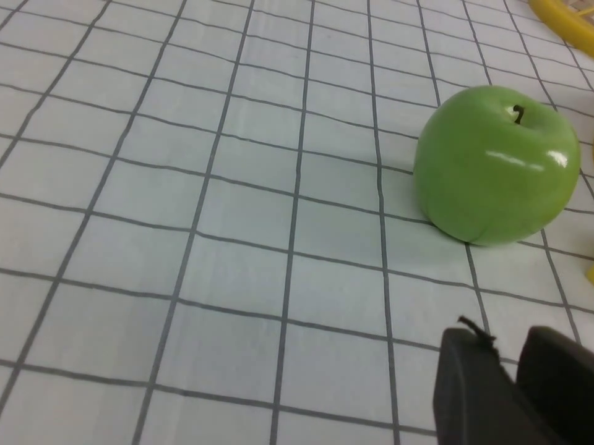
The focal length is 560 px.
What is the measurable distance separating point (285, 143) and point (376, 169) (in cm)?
5.6

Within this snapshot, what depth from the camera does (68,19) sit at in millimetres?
369

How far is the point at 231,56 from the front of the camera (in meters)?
0.38

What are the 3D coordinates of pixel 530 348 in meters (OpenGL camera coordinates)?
(0.044, -0.024, -0.108)

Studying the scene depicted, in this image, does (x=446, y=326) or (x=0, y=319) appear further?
(x=446, y=326)

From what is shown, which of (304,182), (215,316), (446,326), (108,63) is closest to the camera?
(215,316)

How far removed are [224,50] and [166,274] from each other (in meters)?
0.20

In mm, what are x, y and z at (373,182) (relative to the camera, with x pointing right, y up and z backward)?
(44, 23, -324)

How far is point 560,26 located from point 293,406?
1.569 feet

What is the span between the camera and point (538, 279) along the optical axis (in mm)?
300

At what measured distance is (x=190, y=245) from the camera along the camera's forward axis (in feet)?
0.86

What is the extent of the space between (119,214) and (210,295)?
6.2cm

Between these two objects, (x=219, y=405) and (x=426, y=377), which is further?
(x=426, y=377)

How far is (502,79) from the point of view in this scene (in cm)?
44.8

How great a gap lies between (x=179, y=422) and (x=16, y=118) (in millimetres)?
188

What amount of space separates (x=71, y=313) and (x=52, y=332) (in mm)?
11

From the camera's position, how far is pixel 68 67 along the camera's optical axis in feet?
1.09

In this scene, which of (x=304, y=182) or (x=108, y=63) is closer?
(x=304, y=182)

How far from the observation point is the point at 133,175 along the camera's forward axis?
0.931ft

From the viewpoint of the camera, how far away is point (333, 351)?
240 mm

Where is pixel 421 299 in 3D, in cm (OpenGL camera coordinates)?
(6.0, -3.7, -27.1)

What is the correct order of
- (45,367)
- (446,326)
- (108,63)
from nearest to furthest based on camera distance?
(45,367), (446,326), (108,63)

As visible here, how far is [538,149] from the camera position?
262mm
